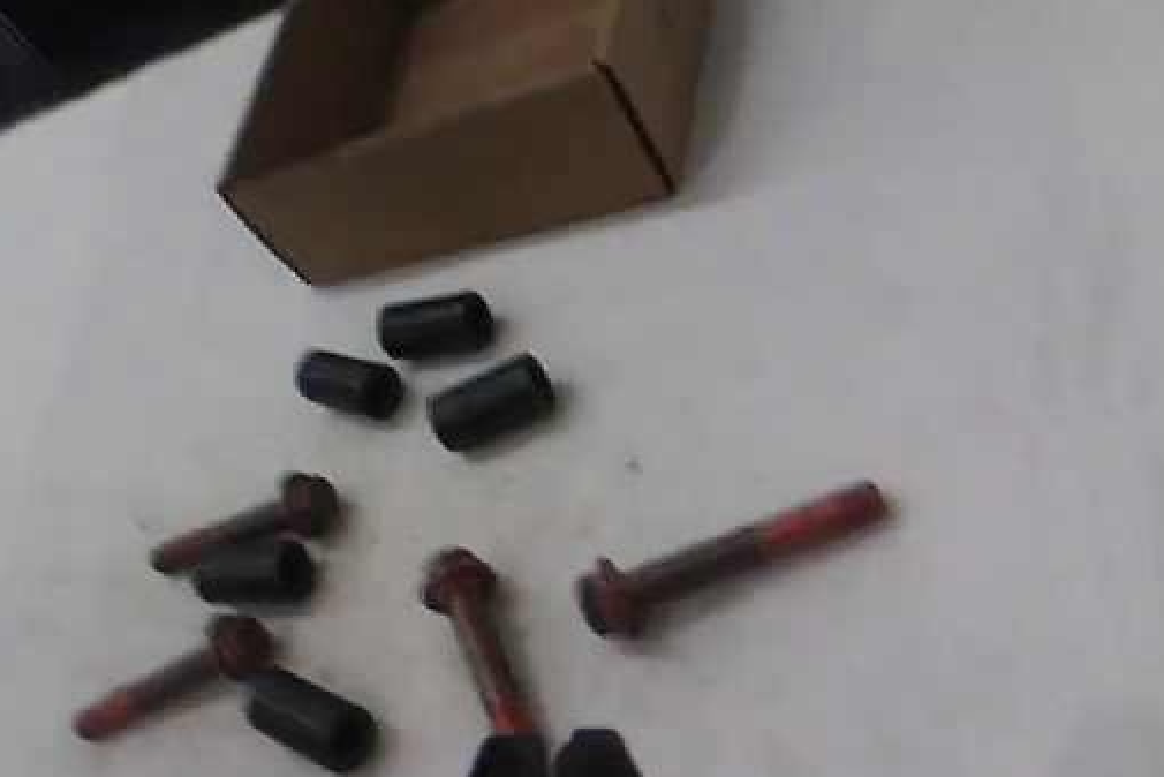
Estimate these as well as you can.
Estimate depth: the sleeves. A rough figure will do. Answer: Around 33 cm.
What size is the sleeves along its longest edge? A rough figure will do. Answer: Around 4 cm.
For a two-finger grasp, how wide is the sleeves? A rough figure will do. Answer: Around 2 cm.
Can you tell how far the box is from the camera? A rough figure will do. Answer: Around 36 cm.
